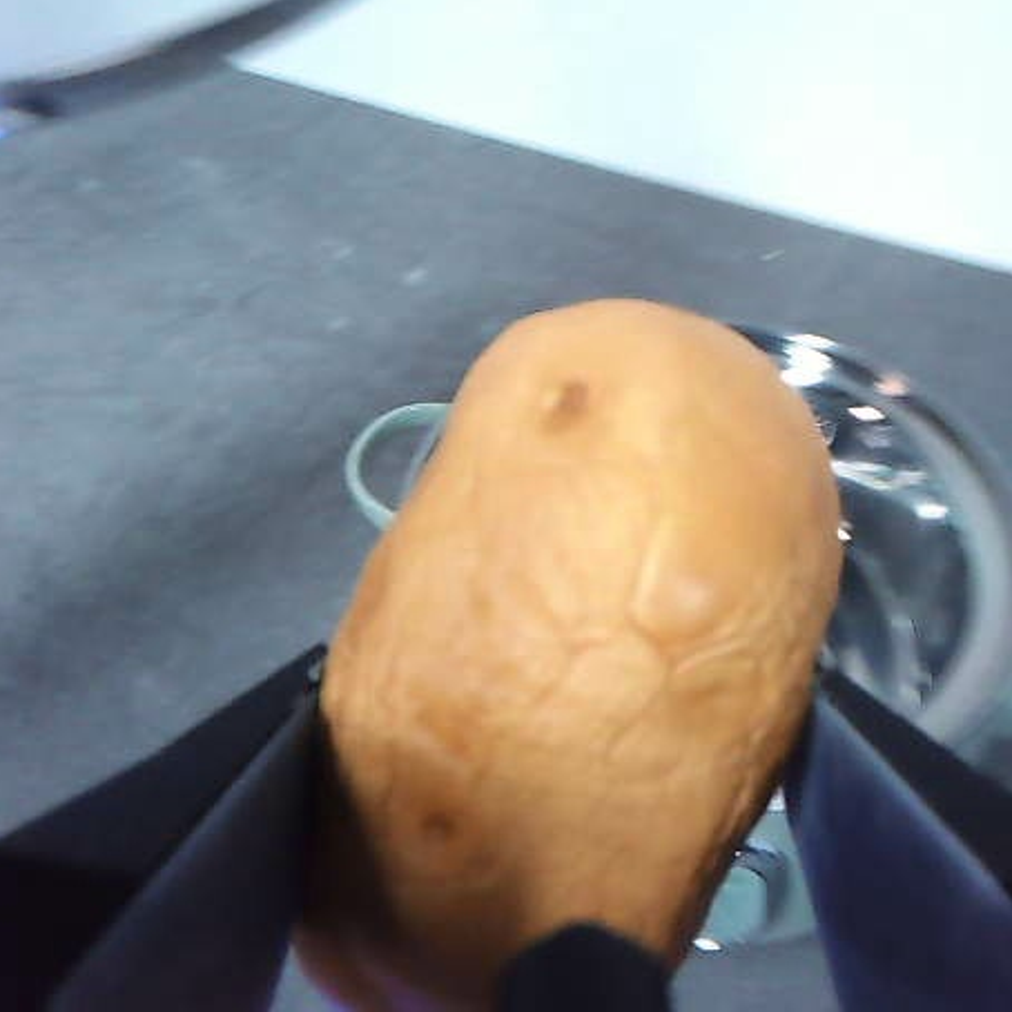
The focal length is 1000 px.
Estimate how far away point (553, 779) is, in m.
0.09
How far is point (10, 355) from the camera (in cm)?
66.5
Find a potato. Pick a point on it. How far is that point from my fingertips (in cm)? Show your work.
Where the fingertips would meet: at (569, 667), depth: about 13.4 cm
Potato: at (565, 701), depth: about 8.9 cm
Forward = object depth - fingertip depth = 8.9 - 13.4 = -4.5 cm
Right of the fingertips: about 0.0 cm
Down from the fingertips: about -0.6 cm
Total distance = sqrt(forward^2 + right^2 + down^2) = sqrt((-4.5)^2 + 0.0^2 + (-0.6)^2) = 4.5 cm
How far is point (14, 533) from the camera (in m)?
0.56
